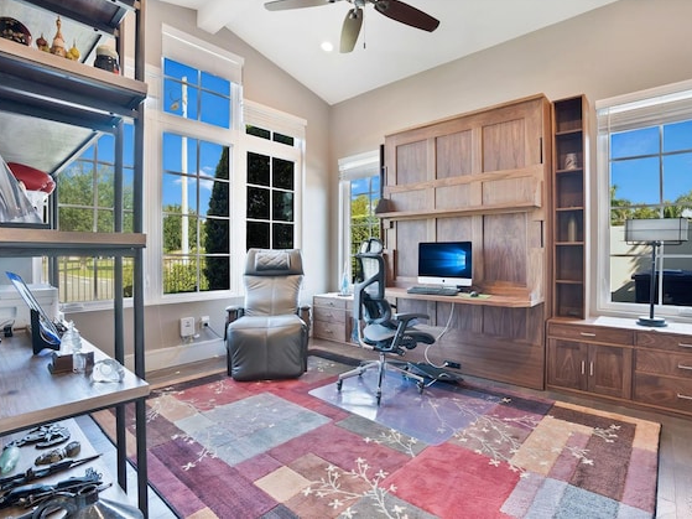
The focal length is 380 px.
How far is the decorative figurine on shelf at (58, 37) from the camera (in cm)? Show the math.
Opposite edges: (56, 18), (64, 57)
Real size ≈ 10.5 cm
Size in the image = √((64 - 56)² + (57 - 18)²) = 40 px
Depth = focal length × real size / size in the image = 380 × 10.5 / 40 = 99.8 cm
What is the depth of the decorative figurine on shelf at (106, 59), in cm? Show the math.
Opposite edges: (106, 44), (106, 71)
Real size ≈ 7.1 cm
Size in the image = 71 - 44 = 27 px
Depth = focal length × real size / size in the image = 380 × 7.1 / 27 = 99.9 cm
